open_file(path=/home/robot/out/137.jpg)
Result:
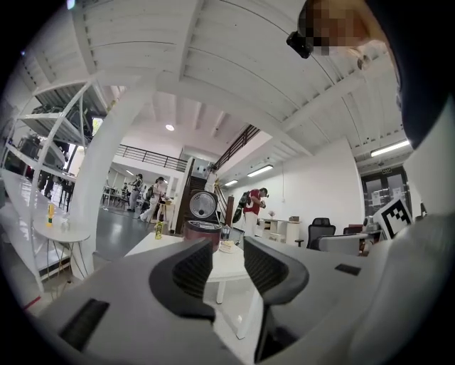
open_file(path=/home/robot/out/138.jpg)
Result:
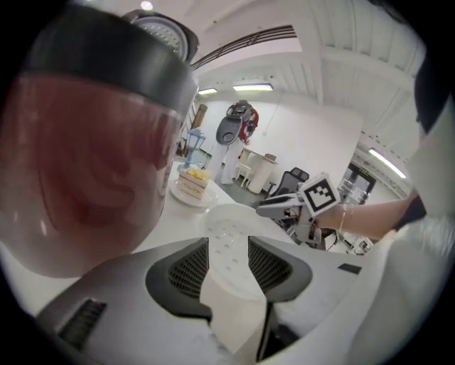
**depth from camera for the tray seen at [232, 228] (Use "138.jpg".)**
0.26 m

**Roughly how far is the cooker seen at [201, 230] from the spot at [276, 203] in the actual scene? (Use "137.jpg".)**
3.04 m

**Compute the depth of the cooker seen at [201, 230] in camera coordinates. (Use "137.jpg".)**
0.58 m

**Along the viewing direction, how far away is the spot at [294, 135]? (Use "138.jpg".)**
1.98 m

